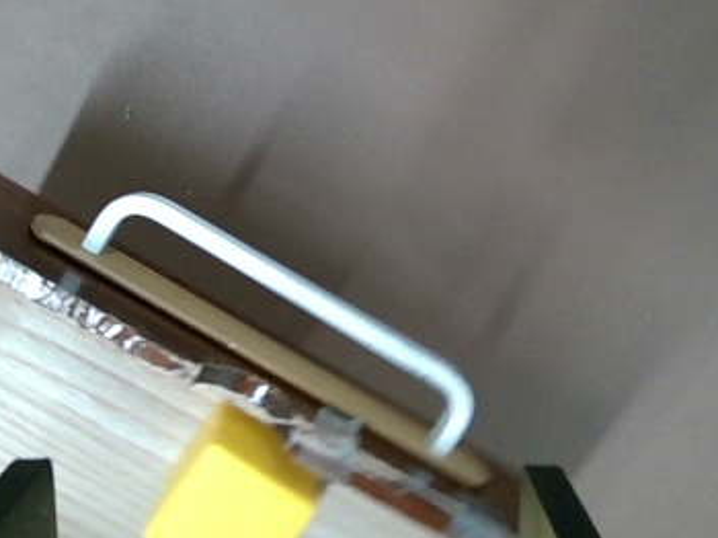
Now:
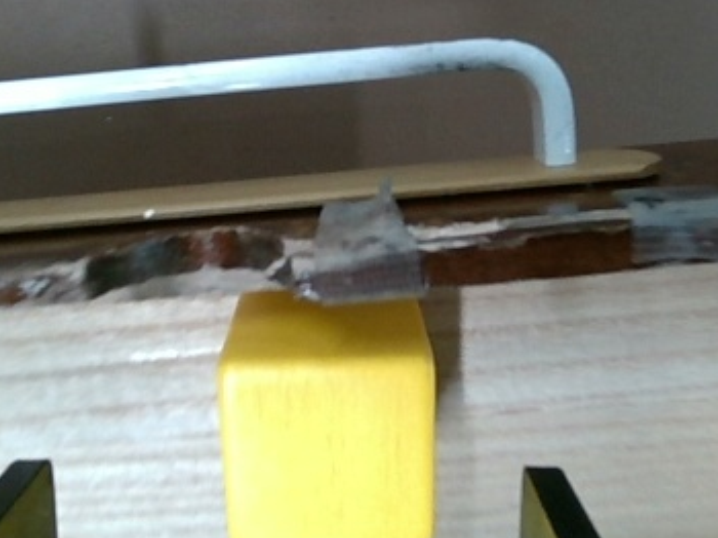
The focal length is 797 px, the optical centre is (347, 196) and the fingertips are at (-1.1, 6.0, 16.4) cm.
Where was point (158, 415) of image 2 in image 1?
[128, 424]
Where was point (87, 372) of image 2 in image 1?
[109, 375]
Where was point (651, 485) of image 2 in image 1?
out of view
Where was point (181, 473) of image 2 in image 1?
[118, 465]
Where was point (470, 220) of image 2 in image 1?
[383, 459]
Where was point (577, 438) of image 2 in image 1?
out of view
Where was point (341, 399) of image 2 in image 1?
[260, 500]
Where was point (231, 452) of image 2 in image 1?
[180, 487]
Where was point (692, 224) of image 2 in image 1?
[480, 533]
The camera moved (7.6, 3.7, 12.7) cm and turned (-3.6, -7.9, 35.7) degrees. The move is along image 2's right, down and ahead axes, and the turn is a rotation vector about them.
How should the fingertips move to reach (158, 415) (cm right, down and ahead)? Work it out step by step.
Match in image 1: (128, 424)
Lens distortion: small
Without the rotation = (128, 424) rotated by (3.6, 7.9, -35.7) degrees = (391, 420)
Parallax in x = 391 - 158 = 233 px
Pixels from centre = 391 - 347 = 44 px
Depth = (focal length · move right - pixels from centre · move ahead) / parallax = (797 · 7.6 - 44 · 12.7) / 233 = (6057.2 - 558.8) / 233 = 5498.4 / 233 = 23.6 cm
Right of the camera = (x - centre x) · depth / focal length = (158 - 347) · 23.6 / 797 = -5.6 cm
Down from the camera = (y - centre y) · depth / focal length = (415 - 196) · 23.6 / 797 = 6.5 cm
From the fingertips = (right, down, depth) - fingertips = (-5.6, 6.5, 23.6) - (-1.1, 6.0, 16.4) = (-4.5, 0.5, 7.2) cm
Is that point where the fingertips would close? no
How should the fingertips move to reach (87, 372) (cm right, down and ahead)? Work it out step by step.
Match in image 1: (109, 375)
Lens distortion: small
Without the rotation = (109, 375) rotated by (3.6, 7.9, -35.7) degrees = (348, 391)
Parallax in x = 348 - 87 = 261 px
Pixels from centre = 348 - 347 = 1 px
Depth = (focal length · move right - pixels from centre · move ahead) / parallax = (797 · 7.6 - 1 · 12.7) / 261 = (6057.2 - 12.7) / 261 = 6044.5 / 261 = 23.2 cm
Right of the camera = (x - centre x) · depth / focal length = (87 - 347) · 23.2 / 797 = -7.6 cm
Down from the camera = (y - centre y) · depth / focal length = (372 - 196) · 23.2 / 797 = 5.1 cm
From the fingertips = (right, down, depth) - fingertips = (-7.6, 5.1, 23.2) - (-1.1, 6.0, 16.4) = (-6.5, -0.9, 6.8) cm
Is that point where the fingertips would close? no
